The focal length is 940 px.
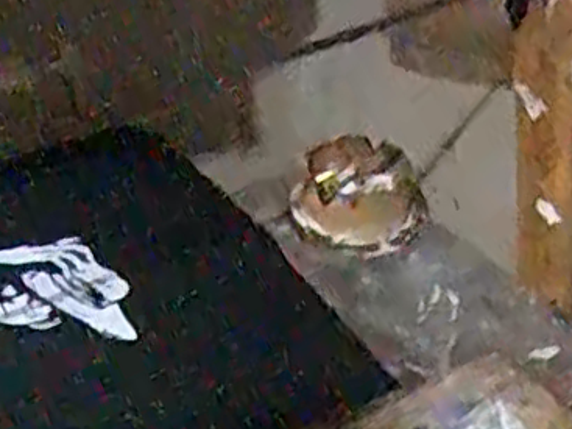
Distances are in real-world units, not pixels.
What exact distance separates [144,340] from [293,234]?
0.474 ft

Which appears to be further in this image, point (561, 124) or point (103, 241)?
point (103, 241)

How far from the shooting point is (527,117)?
1.998 ft

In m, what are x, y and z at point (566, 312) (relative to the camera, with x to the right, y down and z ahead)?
(0.192, 0.067, 0.647)

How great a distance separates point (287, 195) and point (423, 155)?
12.6cm

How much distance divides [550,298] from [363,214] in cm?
14.4

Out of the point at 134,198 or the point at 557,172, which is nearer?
the point at 557,172

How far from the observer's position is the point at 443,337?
0.630m

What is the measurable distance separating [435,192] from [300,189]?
0.134 metres

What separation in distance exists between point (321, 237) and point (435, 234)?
8.7 cm

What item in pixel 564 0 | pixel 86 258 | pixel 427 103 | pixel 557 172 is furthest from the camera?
pixel 427 103

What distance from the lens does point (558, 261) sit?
64.0cm

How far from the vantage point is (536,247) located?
64.0 centimetres

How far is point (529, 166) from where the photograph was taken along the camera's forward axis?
2.034ft

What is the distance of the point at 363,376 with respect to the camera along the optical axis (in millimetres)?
616

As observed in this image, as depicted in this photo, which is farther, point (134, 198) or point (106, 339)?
point (134, 198)

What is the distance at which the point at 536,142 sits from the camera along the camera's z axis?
60.9 centimetres

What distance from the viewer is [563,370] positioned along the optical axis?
60.1cm

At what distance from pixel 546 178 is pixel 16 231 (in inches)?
14.76

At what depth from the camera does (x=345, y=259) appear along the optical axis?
0.680 metres

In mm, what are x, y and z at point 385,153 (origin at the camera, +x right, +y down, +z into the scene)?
(77, -47, 725)

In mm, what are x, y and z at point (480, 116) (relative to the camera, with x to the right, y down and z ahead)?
(155, -78, 749)

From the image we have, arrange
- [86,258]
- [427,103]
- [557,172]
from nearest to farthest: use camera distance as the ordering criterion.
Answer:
[557,172], [86,258], [427,103]
